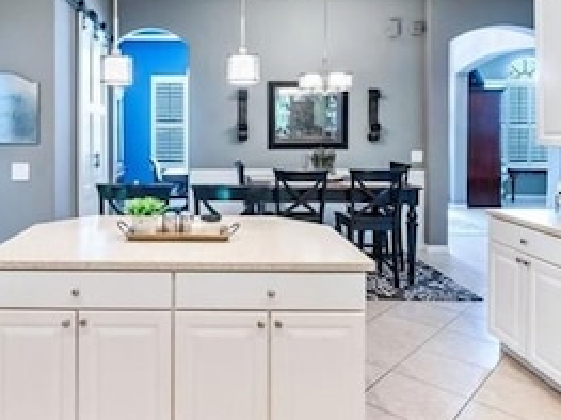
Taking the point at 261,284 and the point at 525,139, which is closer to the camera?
the point at 261,284

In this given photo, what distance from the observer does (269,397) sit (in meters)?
2.20

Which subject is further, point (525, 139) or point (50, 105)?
point (525, 139)

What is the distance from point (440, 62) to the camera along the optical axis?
20.3 feet

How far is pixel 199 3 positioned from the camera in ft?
19.4

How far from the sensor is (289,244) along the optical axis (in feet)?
7.95

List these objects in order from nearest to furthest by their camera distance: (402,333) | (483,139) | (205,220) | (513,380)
(205,220) < (513,380) < (402,333) < (483,139)

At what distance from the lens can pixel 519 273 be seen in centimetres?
330

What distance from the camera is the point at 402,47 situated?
626 cm

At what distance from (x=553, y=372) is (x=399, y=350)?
0.86 meters

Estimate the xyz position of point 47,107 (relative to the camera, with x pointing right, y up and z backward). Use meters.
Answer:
(-1.67, 0.73, -3.67)

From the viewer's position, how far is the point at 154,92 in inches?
318

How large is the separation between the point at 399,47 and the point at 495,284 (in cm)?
352

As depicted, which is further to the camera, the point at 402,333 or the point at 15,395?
the point at 402,333

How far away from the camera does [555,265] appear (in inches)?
119

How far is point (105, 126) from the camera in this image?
545 cm

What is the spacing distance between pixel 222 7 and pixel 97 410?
487cm

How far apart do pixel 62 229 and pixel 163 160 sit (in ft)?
19.2

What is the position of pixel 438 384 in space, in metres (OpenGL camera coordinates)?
(0.80, -0.90, -3.26)

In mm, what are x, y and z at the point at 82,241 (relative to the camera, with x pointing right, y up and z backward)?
(-874, -131, -2335)

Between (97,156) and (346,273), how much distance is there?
11.5 ft

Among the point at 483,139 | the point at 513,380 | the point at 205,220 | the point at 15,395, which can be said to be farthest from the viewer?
the point at 483,139

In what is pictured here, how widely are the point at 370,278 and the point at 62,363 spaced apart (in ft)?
11.5
